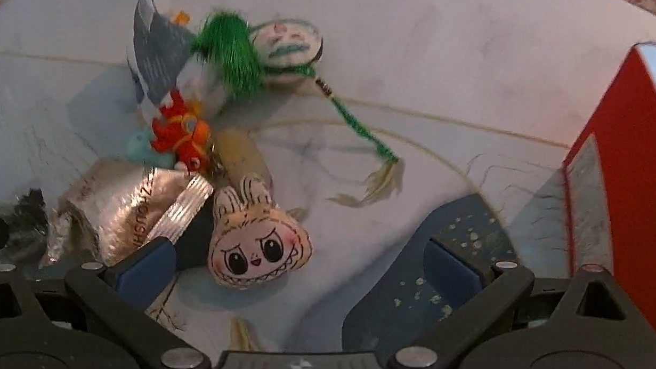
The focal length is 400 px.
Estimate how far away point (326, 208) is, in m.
0.229
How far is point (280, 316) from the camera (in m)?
0.192
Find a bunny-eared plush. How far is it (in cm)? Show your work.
Position in the image: (257, 243)
Endpoints: (209, 253), (287, 213)
Span in the image = sqrt((287 - 209)^2 + (253 - 213)^2) = 88 px
True span ≈ 4.5 cm
Distance from the camera = focal length * true span / span in the image = 400 * 4.5 / 88 = 20.5 cm
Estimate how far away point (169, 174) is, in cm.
21.1
